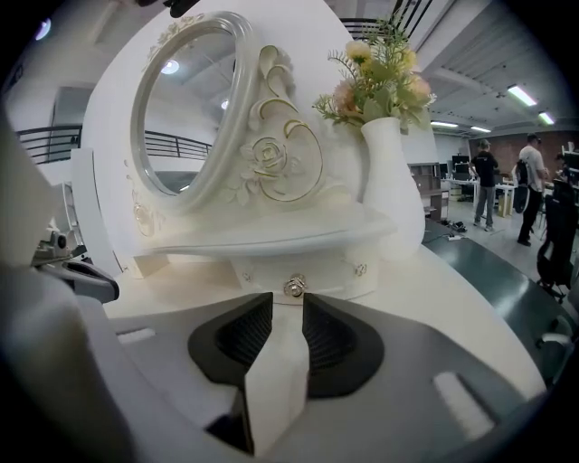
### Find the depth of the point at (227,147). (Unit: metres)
0.221

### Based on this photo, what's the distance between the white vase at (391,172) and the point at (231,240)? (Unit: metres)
0.224

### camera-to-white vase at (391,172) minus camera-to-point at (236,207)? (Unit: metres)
-0.111

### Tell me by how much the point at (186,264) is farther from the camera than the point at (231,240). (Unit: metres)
0.186

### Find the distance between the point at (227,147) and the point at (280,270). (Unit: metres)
0.233

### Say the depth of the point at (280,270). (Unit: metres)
0.143

